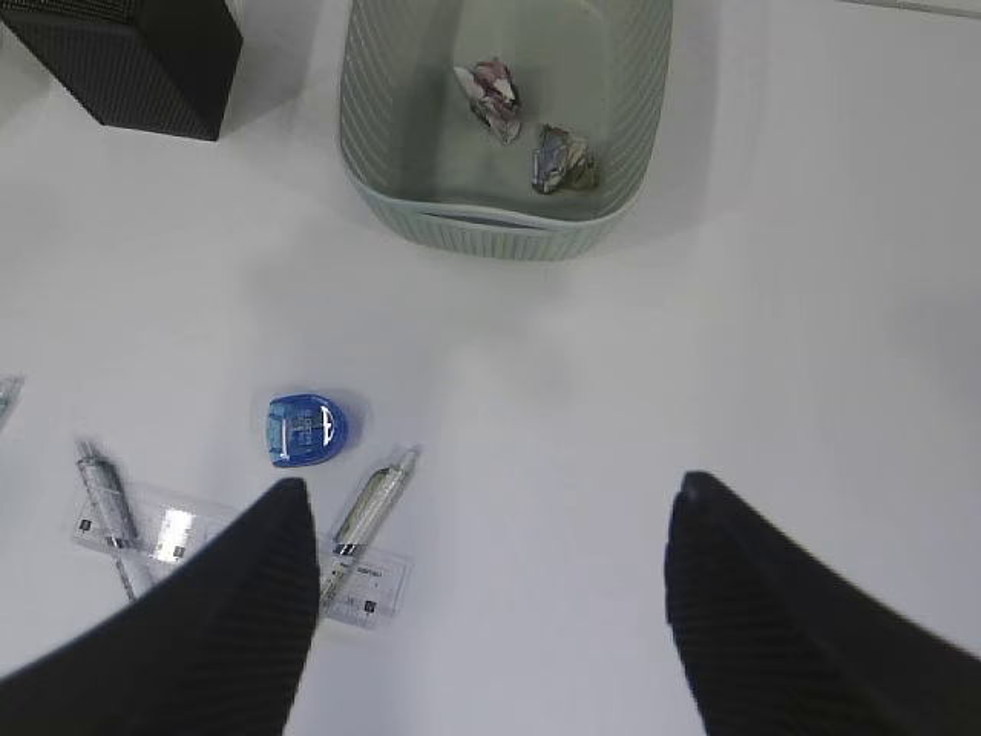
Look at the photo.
Question: Does hugging the left side of the frame give more or less clearance from the blue sharpener than hugging the right side?
A. less
B. more
Answer: A. less

Question: If the blue sharpener were dragged vertically to the bottom of the photo, would the bottom-right quarter contain it?
A. no
B. yes
Answer: A. no

